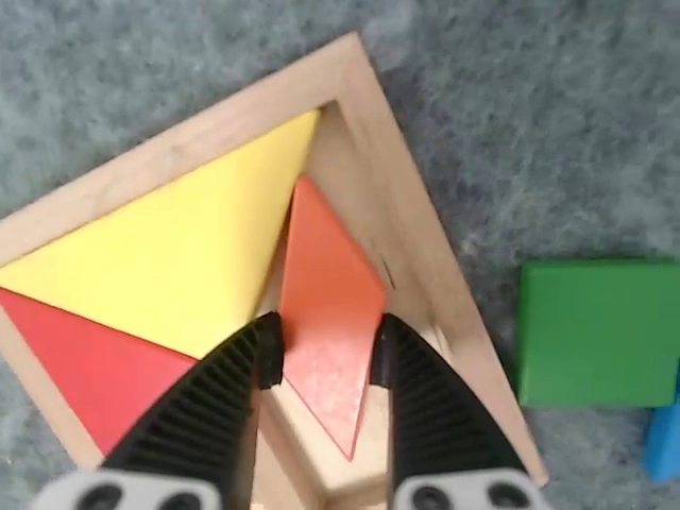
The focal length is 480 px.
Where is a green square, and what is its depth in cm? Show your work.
Location: (595, 334)
Endpoints: (597, 405), (598, 260)
Apparent size = √((598 - 597)² + (405 - 260)²) = 145 px
Actual size ≈ 3.6 cm
Distance from the camera = focal length · actual size / apparent size = 480 · 3.6 / 145 = 11.9 cm
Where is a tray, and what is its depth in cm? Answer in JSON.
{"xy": [413, 243], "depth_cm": 11.1}
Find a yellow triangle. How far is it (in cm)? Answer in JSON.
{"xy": [182, 266], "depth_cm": 11.8}
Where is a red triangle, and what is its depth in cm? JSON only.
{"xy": [96, 367], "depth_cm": 12.8}
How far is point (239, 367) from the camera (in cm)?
10.1
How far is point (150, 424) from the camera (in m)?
0.084
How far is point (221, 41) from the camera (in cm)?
11.1
